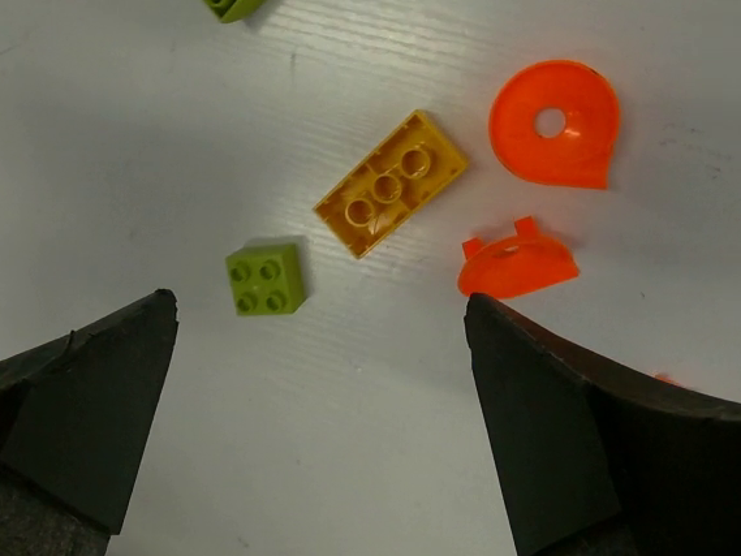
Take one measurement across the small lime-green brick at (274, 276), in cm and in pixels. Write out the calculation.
True size ≈ 3.7 cm
Endpoints: (229, 279), (303, 275)
Size in pixels = sqrt((303 - 229)^2 + (279 - 275)^2) = 74 px
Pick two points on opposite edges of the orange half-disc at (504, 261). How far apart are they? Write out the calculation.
True size ≈ 4.6 cm
Endpoints: (459, 277), (562, 243)
Size in pixels = sqrt((562 - 459)^2 + (277 - 243)^2) = 108 px
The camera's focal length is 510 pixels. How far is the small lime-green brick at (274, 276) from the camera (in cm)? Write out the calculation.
Depth = focal length * true size / size in pixels = 510 * 3.7 / 74 = 25.5 cm
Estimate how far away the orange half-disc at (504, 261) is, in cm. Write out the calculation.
Depth = focal length * true size / size in pixels = 510 * 4.6 / 108 = 21.7 cm
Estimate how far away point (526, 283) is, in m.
0.23
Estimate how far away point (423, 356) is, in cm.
25.8
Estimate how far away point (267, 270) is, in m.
0.25
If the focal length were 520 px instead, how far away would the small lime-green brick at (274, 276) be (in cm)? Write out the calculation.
Depth = focal length * true size / size in pixels = 520 * 3.7 / 74 = 26.0 cm
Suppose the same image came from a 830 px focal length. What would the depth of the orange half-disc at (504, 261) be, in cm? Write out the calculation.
Depth = focal length * true size / size in pixels = 830 * 4.6 / 108 = 35.4 cm
